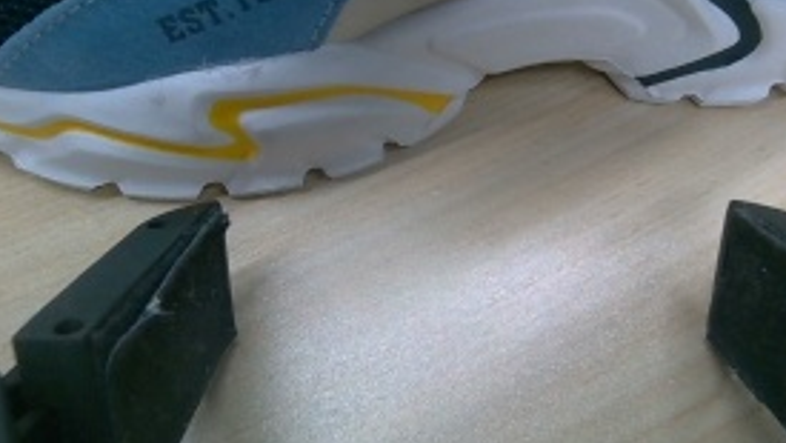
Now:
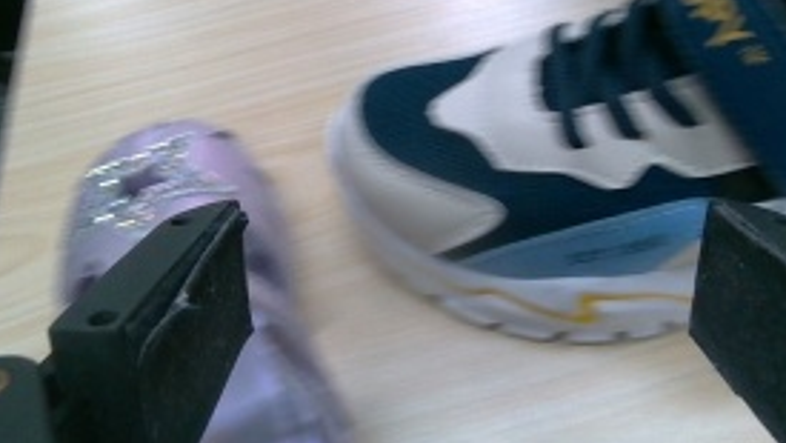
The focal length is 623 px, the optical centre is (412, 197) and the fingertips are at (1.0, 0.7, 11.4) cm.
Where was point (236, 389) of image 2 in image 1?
out of view
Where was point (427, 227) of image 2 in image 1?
out of view
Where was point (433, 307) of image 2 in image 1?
[9, 175]
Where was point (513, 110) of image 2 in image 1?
out of view
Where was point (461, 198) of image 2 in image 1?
out of view
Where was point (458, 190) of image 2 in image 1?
out of view
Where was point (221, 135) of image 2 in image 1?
out of view
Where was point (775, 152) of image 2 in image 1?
out of view
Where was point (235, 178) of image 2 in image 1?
out of view
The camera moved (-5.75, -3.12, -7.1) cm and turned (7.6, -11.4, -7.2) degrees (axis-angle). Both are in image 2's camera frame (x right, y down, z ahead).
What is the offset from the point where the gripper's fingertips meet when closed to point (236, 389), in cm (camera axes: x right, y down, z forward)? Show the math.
Same point in image 1: out of view, so can't triangulate
Estimated depth: about 16.1 cm
Right of the camera = (x - centre x) * depth / focal length = (236 - 412) * 16.1 / 623 = -4.5 cm
Down from the camera = (y - centre y) * depth / focal length = (389 - 197) * 16.1 / 623 = 5.0 cm
From the fingertips = (right, down, depth) - fingertips = (-4.5, 5.0, 16.1) - (1.0, 0.7, 11.4) = (-5.5, 4.3, 4.7) cm
Would closing now pinch that exact spot? no
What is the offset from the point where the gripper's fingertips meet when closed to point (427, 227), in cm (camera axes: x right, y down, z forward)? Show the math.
Same point in image 1: out of view, so can't triangulate
Estimated depth: about 17.8 cm
Right of the camera = (x - centre x) * depth / focal length = (427 - 412) * 17.8 / 623 = 0.4 cm
Down from the camera = (y - centre y) * depth / focal length = (227 - 197) * 17.8 / 623 = 0.9 cm
From the fingertips = (right, down, depth) - fingertips = (0.4, 0.9, 17.8) - (1.0, 0.7, 11.4) = (-0.6, 0.2, 6.4) cm
Would closing now pinch that exact spot? no
